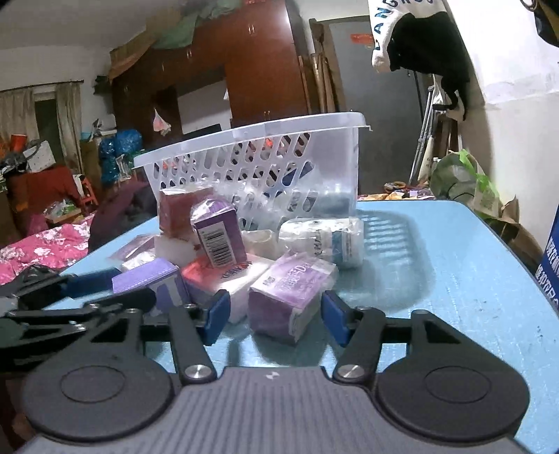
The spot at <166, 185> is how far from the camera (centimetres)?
Maybe 29.3 centimetres.
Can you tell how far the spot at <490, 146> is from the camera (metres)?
It's about 0.777 metres away.
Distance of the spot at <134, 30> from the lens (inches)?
It's about 100.0 inches away.
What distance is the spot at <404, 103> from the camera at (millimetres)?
Roughly 2117 millimetres.
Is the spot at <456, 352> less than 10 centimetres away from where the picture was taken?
yes
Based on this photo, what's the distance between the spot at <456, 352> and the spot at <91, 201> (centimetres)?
About 377.2 centimetres apart.
